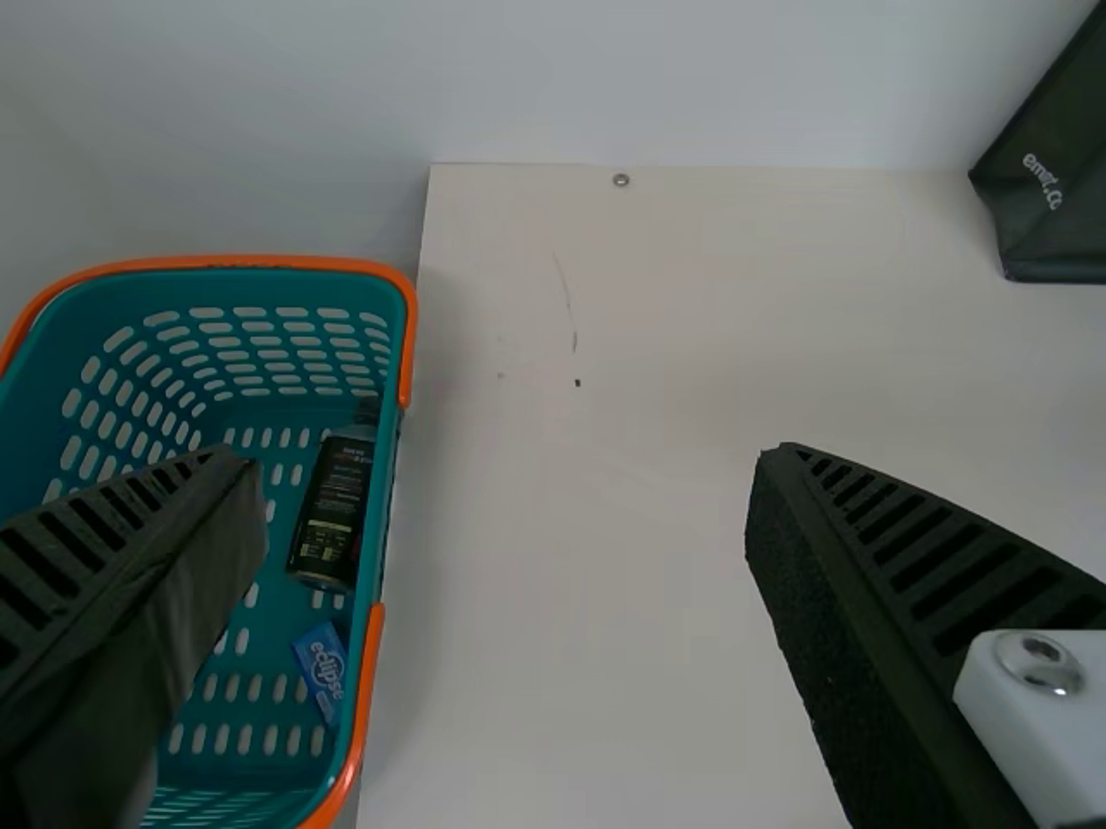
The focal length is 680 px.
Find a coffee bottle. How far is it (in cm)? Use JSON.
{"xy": [332, 505], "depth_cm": 53.4}
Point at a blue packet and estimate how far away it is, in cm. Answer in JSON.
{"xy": [318, 665], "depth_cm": 52.0}
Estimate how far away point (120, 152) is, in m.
0.58
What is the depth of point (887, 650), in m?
0.07
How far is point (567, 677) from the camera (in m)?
0.41
